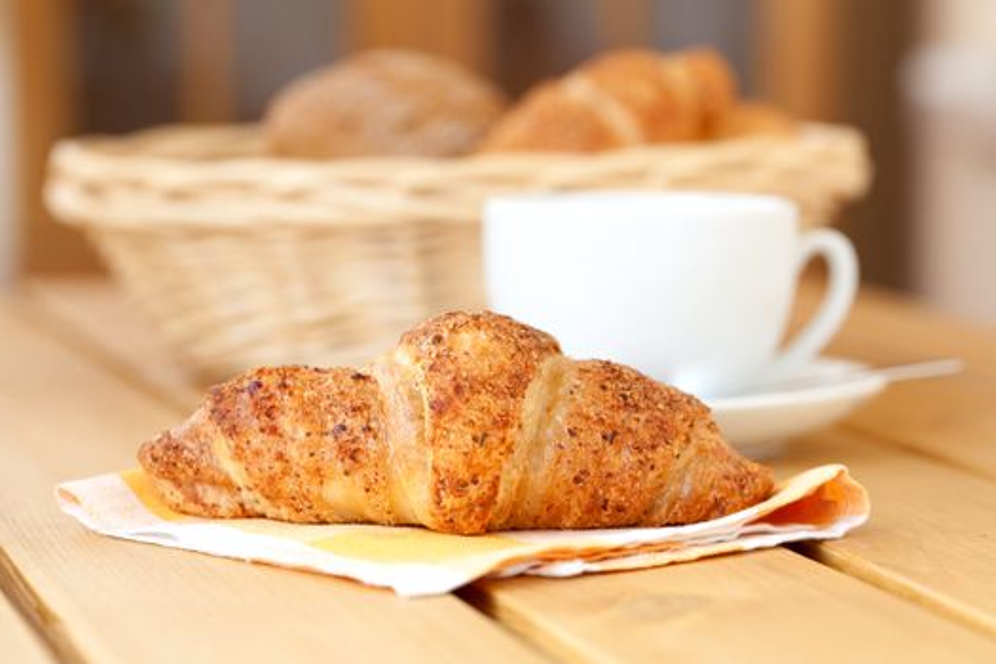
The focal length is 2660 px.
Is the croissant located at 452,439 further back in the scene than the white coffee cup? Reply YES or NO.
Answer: NO.
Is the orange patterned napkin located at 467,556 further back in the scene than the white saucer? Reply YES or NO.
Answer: NO.
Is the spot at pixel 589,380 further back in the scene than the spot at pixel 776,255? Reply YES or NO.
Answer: NO.
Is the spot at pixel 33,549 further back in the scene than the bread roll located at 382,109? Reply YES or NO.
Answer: NO.
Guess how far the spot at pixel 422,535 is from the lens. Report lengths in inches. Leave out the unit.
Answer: 26.6
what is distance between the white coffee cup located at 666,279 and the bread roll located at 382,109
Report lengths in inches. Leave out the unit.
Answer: 9.8
